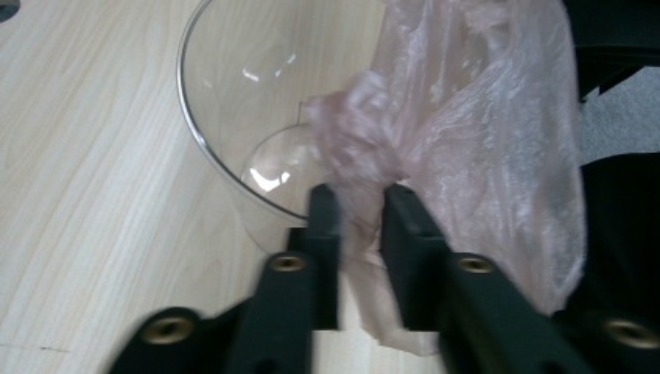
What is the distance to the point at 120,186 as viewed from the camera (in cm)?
28.2

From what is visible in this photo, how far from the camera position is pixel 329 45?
1.236 ft

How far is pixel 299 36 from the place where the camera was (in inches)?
14.80

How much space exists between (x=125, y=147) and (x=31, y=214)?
0.09 metres

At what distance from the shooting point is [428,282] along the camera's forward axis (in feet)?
0.26

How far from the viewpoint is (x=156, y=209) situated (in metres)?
0.28

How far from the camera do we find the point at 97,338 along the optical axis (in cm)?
23.7

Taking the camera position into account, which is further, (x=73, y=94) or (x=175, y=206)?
(x=73, y=94)

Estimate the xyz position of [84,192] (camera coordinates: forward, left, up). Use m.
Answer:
(0.276, 0.202, -0.004)

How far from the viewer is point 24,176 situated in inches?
10.78

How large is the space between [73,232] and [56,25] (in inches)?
8.80

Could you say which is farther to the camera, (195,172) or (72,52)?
(72,52)

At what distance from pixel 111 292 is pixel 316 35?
12.53 inches

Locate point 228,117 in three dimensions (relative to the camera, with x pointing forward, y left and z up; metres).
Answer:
(0.320, 0.097, 0.066)

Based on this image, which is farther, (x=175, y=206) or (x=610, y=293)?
(x=610, y=293)

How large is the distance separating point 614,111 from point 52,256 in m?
1.75

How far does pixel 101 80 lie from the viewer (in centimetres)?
31.9
